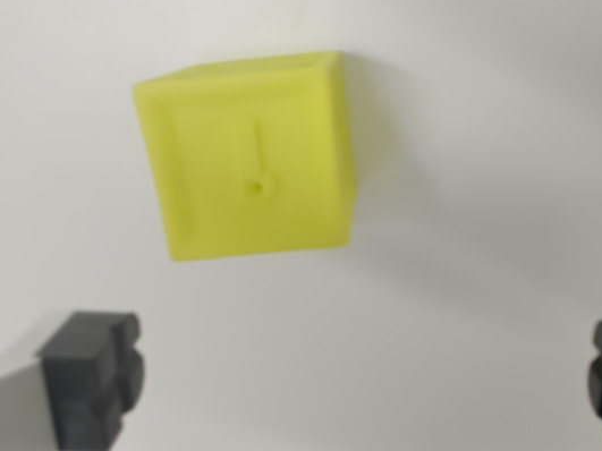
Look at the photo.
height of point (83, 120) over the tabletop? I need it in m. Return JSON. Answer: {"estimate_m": 0.000}
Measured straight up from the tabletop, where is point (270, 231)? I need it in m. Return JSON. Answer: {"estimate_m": 0.051}
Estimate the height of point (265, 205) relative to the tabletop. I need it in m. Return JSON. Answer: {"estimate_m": 0.050}
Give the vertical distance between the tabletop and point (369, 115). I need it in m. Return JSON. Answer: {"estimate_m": 0.000}
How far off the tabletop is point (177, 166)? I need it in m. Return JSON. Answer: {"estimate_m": 0.049}
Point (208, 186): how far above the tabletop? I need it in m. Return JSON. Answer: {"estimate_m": 0.049}
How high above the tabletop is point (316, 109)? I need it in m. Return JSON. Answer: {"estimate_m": 0.051}
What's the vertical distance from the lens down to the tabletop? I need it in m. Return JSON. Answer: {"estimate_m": 0.211}
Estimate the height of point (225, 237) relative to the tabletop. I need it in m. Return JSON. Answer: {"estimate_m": 0.051}
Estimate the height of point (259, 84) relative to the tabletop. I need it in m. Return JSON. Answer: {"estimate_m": 0.050}
